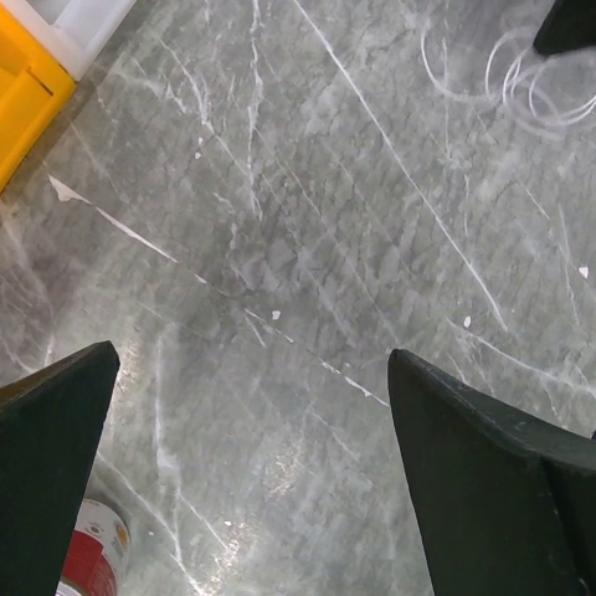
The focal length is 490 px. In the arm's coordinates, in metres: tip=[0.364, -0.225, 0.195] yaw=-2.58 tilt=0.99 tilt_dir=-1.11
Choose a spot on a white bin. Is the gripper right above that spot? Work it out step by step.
White bin: pixel (73, 30)
Where the gripper would land: (222, 353)
Gap right in the image ≈ -0.094 m
Gap up in the image ≈ 0.189 m
Image right, in the arm's axes = (cos(yaw), sin(yaw)) = (cos(-2.58), sin(-2.58)) = (-0.846, -0.533)
Image up, in the arm's axes = (-sin(yaw), cos(yaw)) = (0.533, -0.846)
Move = gap right * image right + gap up * image up = -0.094 * (-0.846, -0.533) + 0.189 * (0.533, -0.846) = (0.180, -0.110) m
Goal = tip + move = (0.364, -0.225) + (0.180, -0.110) = (0.544, -0.335) m
Distance to move = sqrt(0.180^2 + (-0.110)^2) = 0.211 m
Lined up (within 0.02 m)? 0.211 >= 0.02, so no
